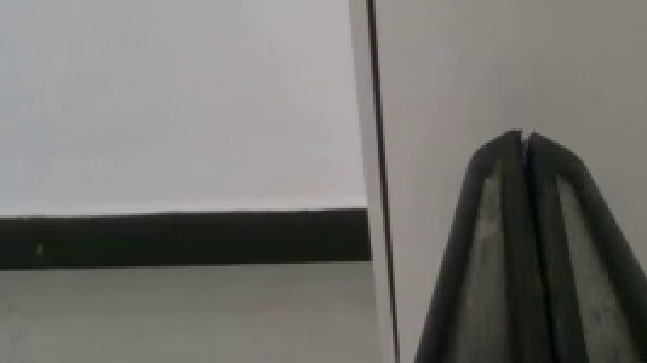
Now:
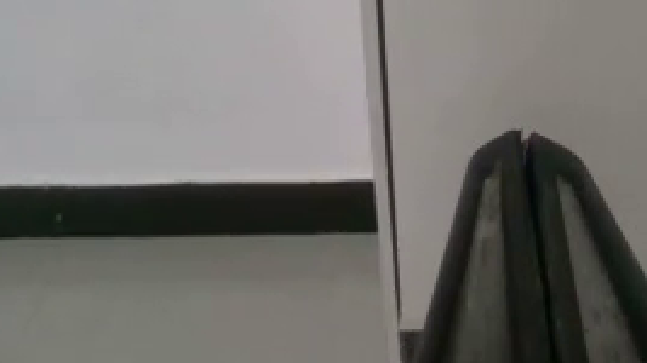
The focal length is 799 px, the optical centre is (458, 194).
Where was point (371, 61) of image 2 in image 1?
[365, 104]
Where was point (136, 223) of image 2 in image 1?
[121, 255]
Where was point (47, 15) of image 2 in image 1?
[22, 42]
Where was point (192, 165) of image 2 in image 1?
[178, 195]
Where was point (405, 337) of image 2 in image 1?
out of view
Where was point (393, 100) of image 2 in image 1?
[389, 144]
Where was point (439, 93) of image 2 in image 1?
[439, 136]
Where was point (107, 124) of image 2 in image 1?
[88, 154]
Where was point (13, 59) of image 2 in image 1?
out of view
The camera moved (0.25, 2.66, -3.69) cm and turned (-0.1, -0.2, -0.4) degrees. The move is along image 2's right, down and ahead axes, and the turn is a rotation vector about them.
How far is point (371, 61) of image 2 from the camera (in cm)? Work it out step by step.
Match in image 1: (365, 104)
Lens distortion: small
Corrected for the turn = (365, 104) rotated by (0.1, 0.2, 0.4) degrees = (368, 102)
Shift in y = 102 − 61 = 41 px
Pixels from centre = 102 − 194 = -92 px
Depth = (focal length × move down − pixels from centre × move ahead) / shift = (799 × 2.66 − (-92) × (-3.69)) / 41 = (2125.34 − 339.48) / 41 = 1785.86 / 41 = 43.6 cm
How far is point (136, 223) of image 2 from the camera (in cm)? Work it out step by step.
Match in image 1: (121, 255)
Lens distortion: small
Corrected for the turn = (121, 255) rotated by (0.1, 0.2, 0.4) degrees = (124, 251)
Shift in y = 251 − 223 = 28 px
Pixels from centre = 251 − 194 = 57 px
Depth = (focal length × move down − pixels from centre × move ahead) / shift = (799 × 2.66 − 57 × (-3.69)) / 28 = (2125.34 − (-210.33)) / 28 = 2335.67 / 28 = 83.4 cm
